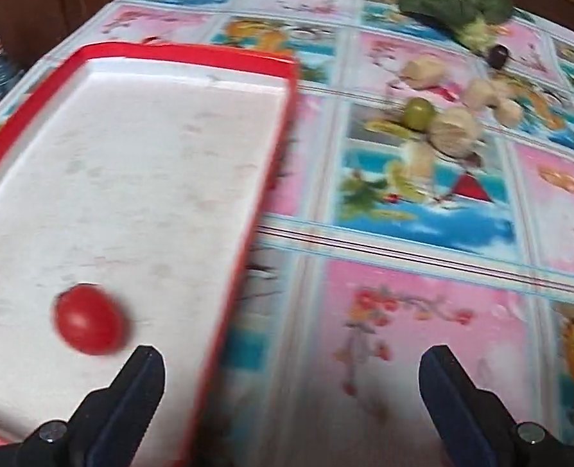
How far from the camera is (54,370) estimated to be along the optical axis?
0.16 meters

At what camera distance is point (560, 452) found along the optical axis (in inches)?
2.35

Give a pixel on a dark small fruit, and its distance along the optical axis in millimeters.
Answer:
(499,56), 359 millimeters

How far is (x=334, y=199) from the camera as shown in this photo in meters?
0.24

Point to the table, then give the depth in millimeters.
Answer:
(425,317), 193 millimeters

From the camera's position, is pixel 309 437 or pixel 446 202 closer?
pixel 309 437

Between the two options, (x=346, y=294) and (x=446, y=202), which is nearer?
(x=346, y=294)

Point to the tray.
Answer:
(245, 214)

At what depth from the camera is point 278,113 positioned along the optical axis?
0.922 ft

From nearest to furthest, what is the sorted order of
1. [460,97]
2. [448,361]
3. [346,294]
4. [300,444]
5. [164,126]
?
[448,361], [300,444], [346,294], [164,126], [460,97]

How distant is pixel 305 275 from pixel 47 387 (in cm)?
14.4

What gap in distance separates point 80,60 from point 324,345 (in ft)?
1.01

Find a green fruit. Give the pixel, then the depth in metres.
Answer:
(418, 114), 0.269 metres

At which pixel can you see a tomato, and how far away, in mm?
(89, 320), 152 mm

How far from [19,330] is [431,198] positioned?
25.7 cm

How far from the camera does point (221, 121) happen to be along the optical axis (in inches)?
10.70

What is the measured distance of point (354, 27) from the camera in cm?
39.0

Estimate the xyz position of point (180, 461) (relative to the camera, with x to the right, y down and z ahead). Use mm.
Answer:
(-39, 82, 122)

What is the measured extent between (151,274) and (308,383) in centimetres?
9.6

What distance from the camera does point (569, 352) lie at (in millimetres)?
181

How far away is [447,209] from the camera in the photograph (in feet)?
0.78

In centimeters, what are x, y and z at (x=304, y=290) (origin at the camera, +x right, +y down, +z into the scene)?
(0.9, 2.9, 19.9)
